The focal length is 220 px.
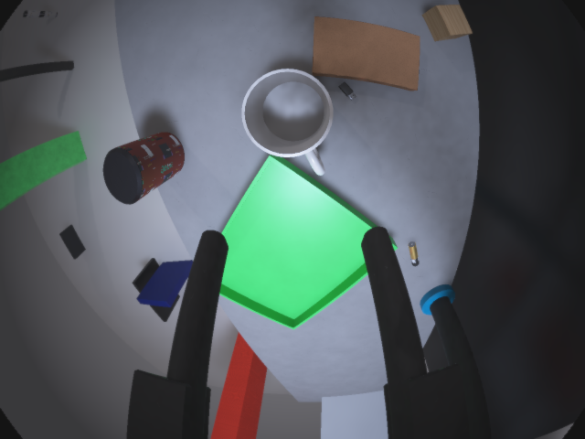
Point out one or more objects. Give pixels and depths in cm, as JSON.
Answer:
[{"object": "box", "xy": [366, 53], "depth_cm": 19.0}, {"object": "block", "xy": [442, 30], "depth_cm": 14.7}, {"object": "can", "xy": [142, 165], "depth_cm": 19.9}, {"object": "mug", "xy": [288, 114], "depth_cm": 25.3}, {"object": "battery", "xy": [413, 253], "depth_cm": 33.2}, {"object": "plug", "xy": [347, 91], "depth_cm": 22.8}]

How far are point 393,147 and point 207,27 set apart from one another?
1.016 feet

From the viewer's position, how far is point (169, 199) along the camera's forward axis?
13.10 inches

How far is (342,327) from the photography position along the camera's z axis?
473 millimetres

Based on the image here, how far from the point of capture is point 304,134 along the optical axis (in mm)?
265

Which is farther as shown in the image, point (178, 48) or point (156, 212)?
point (156, 212)

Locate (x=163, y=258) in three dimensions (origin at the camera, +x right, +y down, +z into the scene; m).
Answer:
(-1.121, 0.337, 1.625)

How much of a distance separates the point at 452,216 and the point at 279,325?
444 millimetres

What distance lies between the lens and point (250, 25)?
7.70 inches

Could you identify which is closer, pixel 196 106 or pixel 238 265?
pixel 196 106

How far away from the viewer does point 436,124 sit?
23.9 centimetres

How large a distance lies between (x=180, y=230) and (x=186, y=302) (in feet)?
1.079

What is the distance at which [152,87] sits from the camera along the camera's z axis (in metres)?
0.238

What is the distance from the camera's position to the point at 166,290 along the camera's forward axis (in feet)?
4.254

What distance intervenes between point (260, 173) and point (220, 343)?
8.923ft

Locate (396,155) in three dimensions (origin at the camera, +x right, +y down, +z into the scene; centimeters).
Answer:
(14.5, -9.0, 26.9)

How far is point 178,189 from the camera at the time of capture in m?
0.322

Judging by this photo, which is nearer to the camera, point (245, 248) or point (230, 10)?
point (230, 10)
